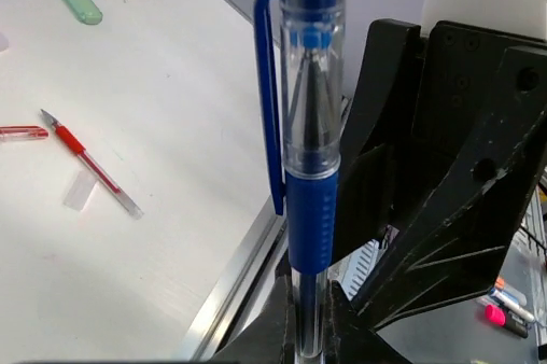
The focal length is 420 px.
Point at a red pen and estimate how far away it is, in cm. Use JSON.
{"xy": [64, 134], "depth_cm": 39.2}
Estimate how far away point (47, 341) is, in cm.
31.3
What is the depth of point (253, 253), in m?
0.474
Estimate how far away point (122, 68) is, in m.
0.479
